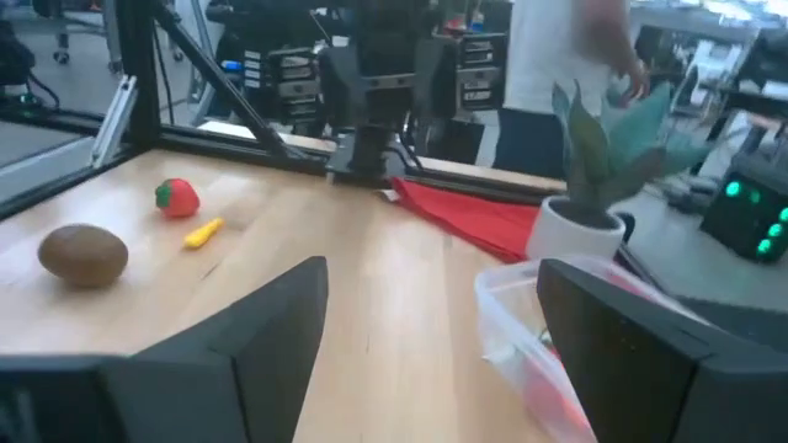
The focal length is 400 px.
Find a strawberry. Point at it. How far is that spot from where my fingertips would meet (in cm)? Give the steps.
Where the fingertips would meet: pixel (431, 284), depth: about 10.9 cm
Strawberry: pixel (176, 196), depth: about 45.5 cm
Ahead = object depth - fingertip depth = 45.5 - 10.9 = 34.6 cm
Right of the fingertips: about -25.8 cm
Down from the fingertips: about -4.2 cm
Distance = sqrt(ahead^2 + right^2 + down^2) = sqrt(34.6^2 + (-25.8)^2 + (-4.2)^2) = 43.4 cm
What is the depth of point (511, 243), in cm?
53.8
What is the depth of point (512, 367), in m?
0.315
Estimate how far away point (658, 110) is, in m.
0.480
